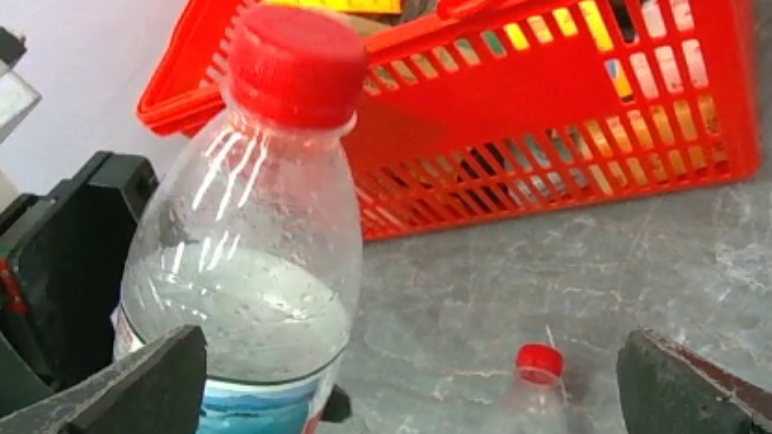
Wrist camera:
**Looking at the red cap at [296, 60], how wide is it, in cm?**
3.0 centimeters

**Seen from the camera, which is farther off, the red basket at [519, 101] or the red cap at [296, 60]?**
The red basket

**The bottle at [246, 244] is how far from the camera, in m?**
0.182 meters

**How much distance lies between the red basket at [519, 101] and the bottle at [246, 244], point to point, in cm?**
33.1 centimeters

